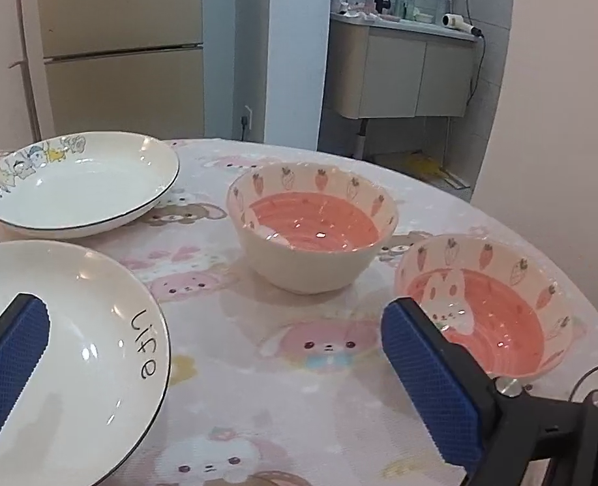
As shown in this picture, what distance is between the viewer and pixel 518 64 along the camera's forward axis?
463 millimetres

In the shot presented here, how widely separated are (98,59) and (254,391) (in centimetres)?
118.9

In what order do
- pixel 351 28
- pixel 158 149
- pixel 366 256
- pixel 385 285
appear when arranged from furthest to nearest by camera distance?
pixel 351 28, pixel 158 149, pixel 385 285, pixel 366 256

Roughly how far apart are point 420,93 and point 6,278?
70.20 inches

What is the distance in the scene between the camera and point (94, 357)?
0.210 meters

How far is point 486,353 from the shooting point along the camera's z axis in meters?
0.248

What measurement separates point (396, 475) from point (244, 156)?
0.388 metres

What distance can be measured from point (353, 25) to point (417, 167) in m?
1.070

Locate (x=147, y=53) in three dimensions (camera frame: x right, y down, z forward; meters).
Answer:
(-0.460, -0.590, 1.081)

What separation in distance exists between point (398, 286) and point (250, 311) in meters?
0.103

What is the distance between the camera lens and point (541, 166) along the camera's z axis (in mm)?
471

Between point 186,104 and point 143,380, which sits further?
point 186,104

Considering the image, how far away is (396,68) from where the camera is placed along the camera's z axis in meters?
1.541

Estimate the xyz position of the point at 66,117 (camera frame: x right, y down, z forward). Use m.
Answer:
(-0.748, -0.399, 1.093)

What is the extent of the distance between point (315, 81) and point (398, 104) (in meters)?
0.436

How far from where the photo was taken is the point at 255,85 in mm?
1504

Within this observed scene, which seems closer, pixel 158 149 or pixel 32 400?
pixel 32 400

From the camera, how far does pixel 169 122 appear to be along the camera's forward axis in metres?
1.249

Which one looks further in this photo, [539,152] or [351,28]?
[351,28]

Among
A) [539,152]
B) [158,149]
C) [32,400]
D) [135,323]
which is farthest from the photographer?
[539,152]

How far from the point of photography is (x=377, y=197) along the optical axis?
1.018 feet

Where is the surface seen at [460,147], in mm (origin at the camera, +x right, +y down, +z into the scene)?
(946, -502, 2133)

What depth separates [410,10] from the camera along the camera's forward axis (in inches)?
70.94
